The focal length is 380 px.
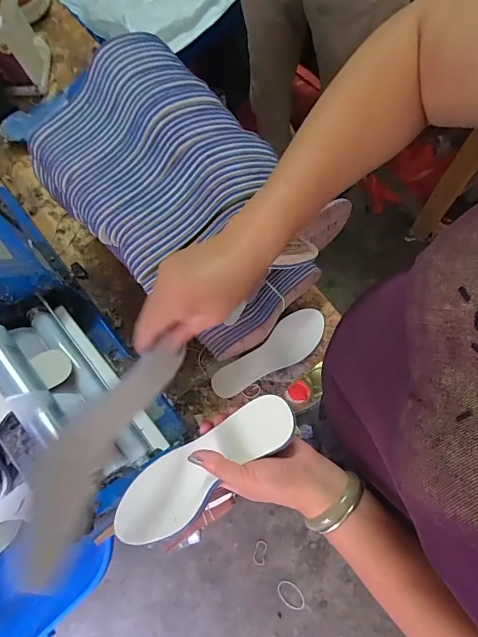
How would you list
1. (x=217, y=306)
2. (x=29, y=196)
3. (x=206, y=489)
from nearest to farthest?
(x=217, y=306) → (x=206, y=489) → (x=29, y=196)

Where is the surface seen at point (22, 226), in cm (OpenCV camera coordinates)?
(-39.8, -16.1, 75.2)

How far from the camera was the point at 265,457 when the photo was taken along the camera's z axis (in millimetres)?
351

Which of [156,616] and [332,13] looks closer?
[332,13]

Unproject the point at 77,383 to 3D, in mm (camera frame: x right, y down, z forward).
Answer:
(-246, 106, 590)

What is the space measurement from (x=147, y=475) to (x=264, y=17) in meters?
1.12

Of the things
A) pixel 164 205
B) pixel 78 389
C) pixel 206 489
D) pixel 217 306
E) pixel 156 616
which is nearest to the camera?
pixel 217 306

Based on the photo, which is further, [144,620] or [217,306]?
[144,620]

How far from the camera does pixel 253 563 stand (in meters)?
1.18

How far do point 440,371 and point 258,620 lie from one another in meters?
1.34

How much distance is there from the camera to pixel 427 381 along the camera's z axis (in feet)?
0.69

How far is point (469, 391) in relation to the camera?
0.19 meters

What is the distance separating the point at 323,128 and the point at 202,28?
106.6 cm

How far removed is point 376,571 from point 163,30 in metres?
1.39

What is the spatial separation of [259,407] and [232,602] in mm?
1165

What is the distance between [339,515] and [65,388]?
0.44m

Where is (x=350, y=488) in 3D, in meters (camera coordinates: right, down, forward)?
(0.108, 0.167, 0.341)

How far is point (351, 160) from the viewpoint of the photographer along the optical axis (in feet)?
1.16

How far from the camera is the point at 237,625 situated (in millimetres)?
1128

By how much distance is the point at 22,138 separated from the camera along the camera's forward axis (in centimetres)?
87.6

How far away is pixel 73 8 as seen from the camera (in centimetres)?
124.2

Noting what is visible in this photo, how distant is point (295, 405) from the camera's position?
1.01 metres

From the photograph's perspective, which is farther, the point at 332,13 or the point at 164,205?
the point at 332,13
